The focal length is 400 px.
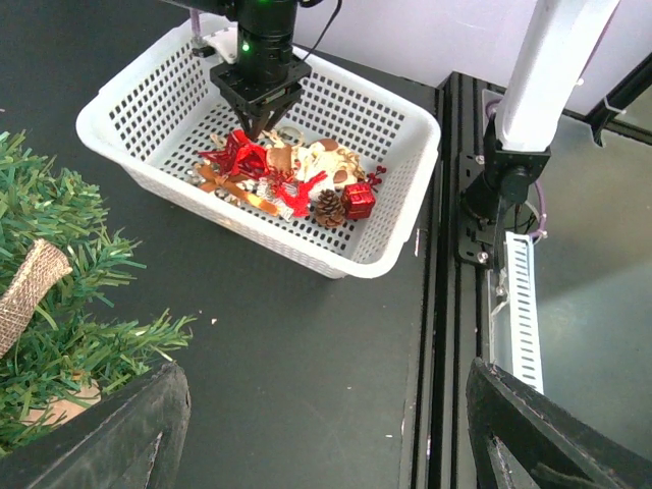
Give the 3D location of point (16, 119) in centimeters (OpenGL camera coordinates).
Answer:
(-38.6, 15.7, -49.1)

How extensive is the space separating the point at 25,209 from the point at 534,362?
1.737ft

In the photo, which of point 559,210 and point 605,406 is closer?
point 605,406

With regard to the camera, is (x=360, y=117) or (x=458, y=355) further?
(x=360, y=117)

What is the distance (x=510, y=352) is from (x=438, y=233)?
0.181 m

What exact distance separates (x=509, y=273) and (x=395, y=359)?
8.56 inches

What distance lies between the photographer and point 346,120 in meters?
0.547

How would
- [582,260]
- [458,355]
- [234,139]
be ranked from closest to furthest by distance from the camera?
[458,355], [234,139], [582,260]

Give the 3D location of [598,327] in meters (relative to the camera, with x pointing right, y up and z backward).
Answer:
(0.370, -0.111, -0.542)

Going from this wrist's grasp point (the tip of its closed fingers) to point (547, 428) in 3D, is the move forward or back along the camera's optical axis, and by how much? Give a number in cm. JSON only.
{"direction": "back", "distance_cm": 2.9}

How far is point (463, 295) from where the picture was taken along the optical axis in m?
0.517

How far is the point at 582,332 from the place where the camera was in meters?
0.532

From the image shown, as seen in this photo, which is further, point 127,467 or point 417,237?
point 417,237

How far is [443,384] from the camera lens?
453mm

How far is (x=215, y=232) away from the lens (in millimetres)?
479

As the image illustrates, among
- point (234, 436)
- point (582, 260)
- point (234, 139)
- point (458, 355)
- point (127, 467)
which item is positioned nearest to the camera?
point (127, 467)

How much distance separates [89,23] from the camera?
1.948ft

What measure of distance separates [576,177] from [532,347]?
1.141 ft

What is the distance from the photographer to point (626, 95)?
717mm

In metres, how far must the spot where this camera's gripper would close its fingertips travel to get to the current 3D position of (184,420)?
0.038

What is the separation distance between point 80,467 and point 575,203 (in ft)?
2.441

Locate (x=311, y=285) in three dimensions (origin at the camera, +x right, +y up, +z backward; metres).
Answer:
(-0.020, -0.046, -0.474)

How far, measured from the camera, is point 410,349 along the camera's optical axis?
0.466m

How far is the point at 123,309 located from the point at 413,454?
337 mm

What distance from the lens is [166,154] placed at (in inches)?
20.02

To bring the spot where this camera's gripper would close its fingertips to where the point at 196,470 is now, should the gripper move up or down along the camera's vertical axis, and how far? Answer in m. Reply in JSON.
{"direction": "down", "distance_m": 0.171}

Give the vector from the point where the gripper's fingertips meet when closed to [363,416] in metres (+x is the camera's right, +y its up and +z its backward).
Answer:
(0.036, -0.145, -0.322)
